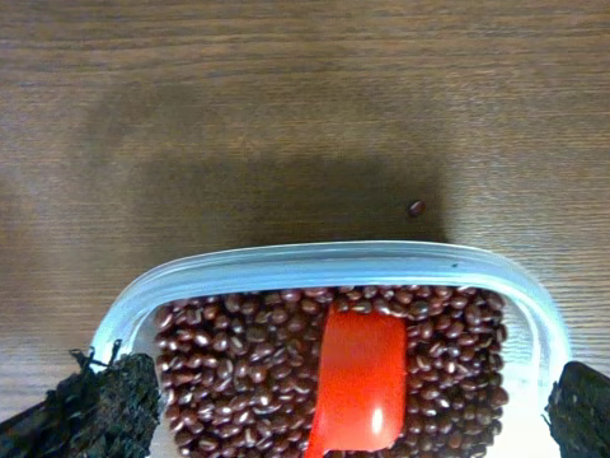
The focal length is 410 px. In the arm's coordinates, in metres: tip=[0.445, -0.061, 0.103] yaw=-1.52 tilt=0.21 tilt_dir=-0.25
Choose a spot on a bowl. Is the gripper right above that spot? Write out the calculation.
Bowl: pixel (337, 262)
Going straight down, the gripper lands at: (351, 286)
Error right in the image ≈ -0.005 m
Error up in the image ≈ 0.016 m
Image right, in the arm's axes = (cos(yaw), sin(yaw)) = (cos(-1.52), sin(-1.52)) = (0.051, -0.999)
Image up, in the arm's axes = (-sin(yaw), cos(yaw)) = (0.999, 0.051)
Move = error right × image right + error up × image up = -0.005 × (0.051, -0.999) + 0.016 × (0.999, 0.051) = (0.016, 0.006) m
Target = tip + move = (0.445, -0.061) + (0.016, 0.006) = (0.461, -0.055) m
Length of the move = √(0.016² + 0.006²) = 0.017 m
Lined up (within 0.02 m)? 0.017 < 0.02, so yes
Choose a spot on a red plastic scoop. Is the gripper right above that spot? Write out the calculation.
Red plastic scoop: pixel (360, 389)
Going straight down, the gripper lands at: (351, 286)
Error right in the image ≈ 0.002 m
Error up in the image ≈ -0.032 m
Image right, in the arm's axes = (cos(yaw), sin(yaw)) = (cos(-1.52), sin(-1.52)) = (0.051, -0.999)
Image up, in the arm's axes = (-sin(yaw), cos(yaw)) = (0.999, 0.051)
Move = error right × image right + error up × image up = 0.002 × (0.051, -0.999) + (-0.032) × (0.999, 0.051) = (-0.032, -0.004) m
Target = tip + move = (0.445, -0.061) + (-0.032, -0.004) = (0.413, -0.065) m
Length of the move = √((-0.032)² + (-0.004)²) = 0.032 m
Lined up (within 0.02 m)? 0.032 ≥ 0.02, so no
